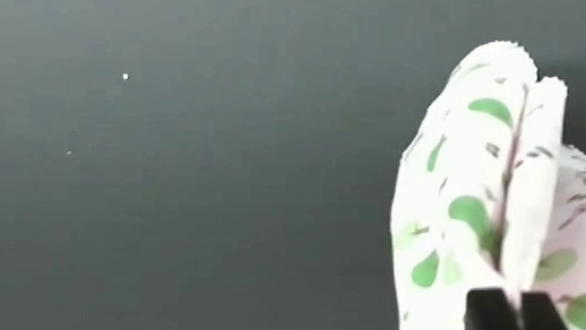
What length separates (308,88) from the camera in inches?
15.33

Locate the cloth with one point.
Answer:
[466, 203]

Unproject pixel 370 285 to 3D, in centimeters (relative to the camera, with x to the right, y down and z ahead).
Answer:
(3.8, 6.0, 40.4)

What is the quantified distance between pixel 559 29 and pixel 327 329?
18.4 cm

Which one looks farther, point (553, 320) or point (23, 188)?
point (23, 188)

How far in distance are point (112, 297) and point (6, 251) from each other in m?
0.066

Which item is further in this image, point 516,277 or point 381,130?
point 381,130

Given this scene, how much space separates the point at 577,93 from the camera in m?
0.351

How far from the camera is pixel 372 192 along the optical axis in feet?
1.285

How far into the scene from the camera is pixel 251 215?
416 millimetres

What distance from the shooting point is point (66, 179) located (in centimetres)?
44.5

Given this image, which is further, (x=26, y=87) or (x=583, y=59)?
(x=26, y=87)

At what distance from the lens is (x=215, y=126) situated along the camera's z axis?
0.409m

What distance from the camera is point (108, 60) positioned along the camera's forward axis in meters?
0.419

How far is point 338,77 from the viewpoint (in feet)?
1.258

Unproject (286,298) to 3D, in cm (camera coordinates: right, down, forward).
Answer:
(-0.3, 6.9, 42.1)

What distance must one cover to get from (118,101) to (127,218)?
0.061 metres

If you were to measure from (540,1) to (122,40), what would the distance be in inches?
7.68
